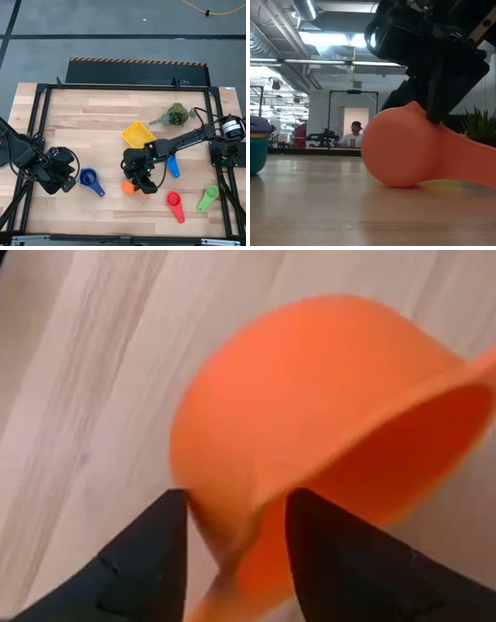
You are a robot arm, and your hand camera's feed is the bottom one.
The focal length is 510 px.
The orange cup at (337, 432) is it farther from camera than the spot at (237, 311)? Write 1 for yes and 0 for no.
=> 0
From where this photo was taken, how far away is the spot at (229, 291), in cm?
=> 17.8 cm
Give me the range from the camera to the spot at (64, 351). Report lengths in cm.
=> 20.2 cm
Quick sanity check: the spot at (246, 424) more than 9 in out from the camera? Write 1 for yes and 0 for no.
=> 0
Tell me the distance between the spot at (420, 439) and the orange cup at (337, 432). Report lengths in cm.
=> 5.1 cm
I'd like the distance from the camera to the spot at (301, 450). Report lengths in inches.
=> 3.5 in
